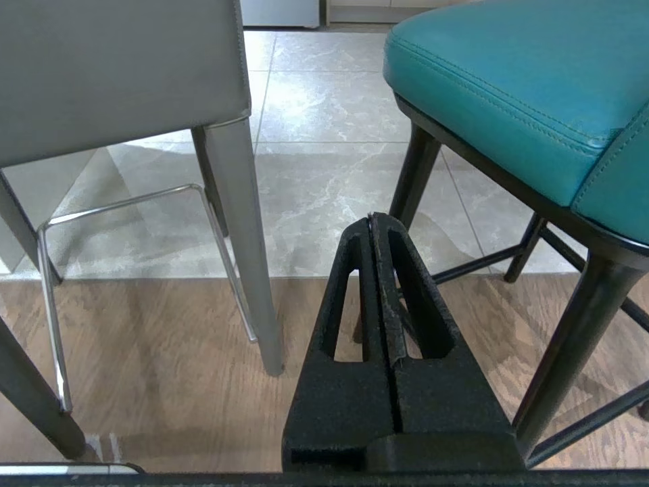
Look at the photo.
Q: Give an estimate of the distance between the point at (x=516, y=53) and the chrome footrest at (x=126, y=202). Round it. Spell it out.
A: Eighty-five centimetres.
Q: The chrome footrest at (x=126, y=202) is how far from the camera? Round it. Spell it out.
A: Ninety-seven centimetres.
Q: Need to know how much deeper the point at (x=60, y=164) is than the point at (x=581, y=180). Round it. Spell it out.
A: Ninety centimetres.
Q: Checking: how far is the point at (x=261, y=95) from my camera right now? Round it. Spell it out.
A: One hundred sixty-nine centimetres.
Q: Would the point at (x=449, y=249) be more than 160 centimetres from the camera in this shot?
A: Nope.
